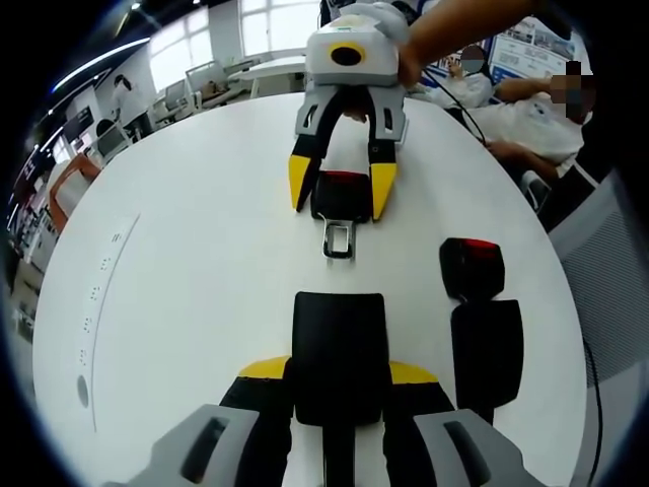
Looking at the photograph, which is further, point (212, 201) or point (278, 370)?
point (212, 201)

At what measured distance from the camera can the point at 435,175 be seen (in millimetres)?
232

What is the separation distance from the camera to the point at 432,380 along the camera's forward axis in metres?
0.08

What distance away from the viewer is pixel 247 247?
0.549 feet

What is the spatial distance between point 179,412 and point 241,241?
0.481 feet

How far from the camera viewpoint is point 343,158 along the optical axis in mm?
239

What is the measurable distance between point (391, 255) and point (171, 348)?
18.7 cm

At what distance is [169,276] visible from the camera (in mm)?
150

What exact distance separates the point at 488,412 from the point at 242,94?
9.142 ft

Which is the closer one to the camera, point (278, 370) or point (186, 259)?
point (278, 370)

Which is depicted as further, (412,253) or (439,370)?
(412,253)

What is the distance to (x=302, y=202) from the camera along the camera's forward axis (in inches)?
7.47

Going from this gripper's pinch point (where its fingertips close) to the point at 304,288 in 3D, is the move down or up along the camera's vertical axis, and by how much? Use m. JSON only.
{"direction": "up", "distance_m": 0.040}

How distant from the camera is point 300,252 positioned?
0.17m

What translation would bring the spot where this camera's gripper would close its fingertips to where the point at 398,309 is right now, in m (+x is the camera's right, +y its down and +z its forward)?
(0.041, -0.026, 0.026)

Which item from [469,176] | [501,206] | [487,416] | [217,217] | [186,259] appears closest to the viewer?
[487,416]

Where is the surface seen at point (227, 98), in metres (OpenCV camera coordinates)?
(-1.159, -1.787, 1.629)

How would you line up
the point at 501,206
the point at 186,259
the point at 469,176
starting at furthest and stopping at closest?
the point at 469,176, the point at 501,206, the point at 186,259

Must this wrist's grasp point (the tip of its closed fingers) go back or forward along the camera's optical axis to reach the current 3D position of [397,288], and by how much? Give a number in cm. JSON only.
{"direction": "forward", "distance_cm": 3.5}

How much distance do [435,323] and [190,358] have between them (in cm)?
17.6

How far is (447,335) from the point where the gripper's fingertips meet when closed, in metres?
0.08

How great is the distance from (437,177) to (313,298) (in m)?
0.22

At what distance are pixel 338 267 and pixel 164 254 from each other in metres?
0.17

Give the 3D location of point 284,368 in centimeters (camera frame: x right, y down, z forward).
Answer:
(-2.4, 5.1, 9.3)

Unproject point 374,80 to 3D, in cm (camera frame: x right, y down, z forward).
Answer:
(3.6, -16.1, 13.8)

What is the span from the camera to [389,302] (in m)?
0.14

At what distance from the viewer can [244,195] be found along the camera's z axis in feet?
0.66
